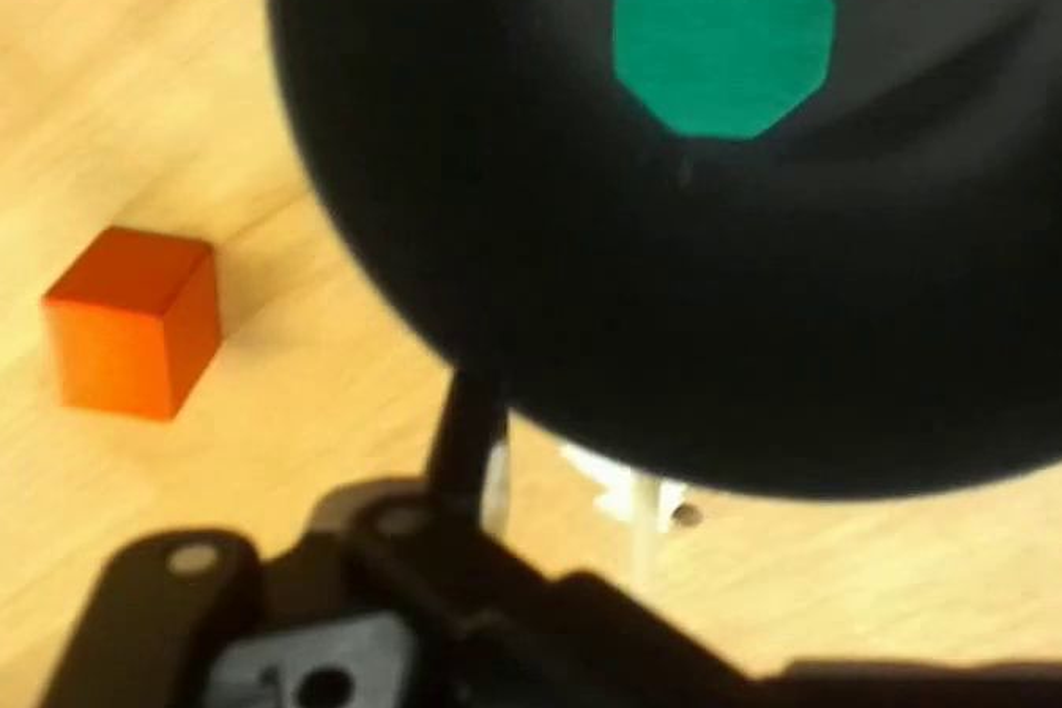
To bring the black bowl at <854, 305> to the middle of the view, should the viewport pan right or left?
right
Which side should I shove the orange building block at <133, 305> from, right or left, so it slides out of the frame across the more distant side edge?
left
